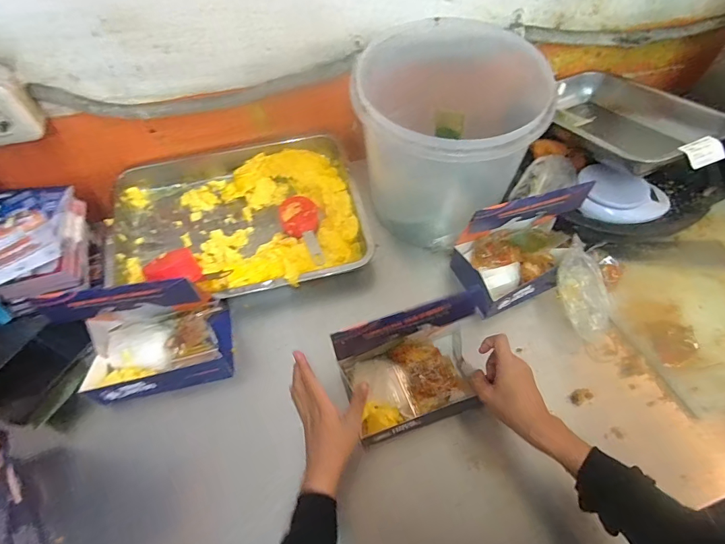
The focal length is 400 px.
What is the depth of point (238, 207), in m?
0.642
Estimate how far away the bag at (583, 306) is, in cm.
58.2
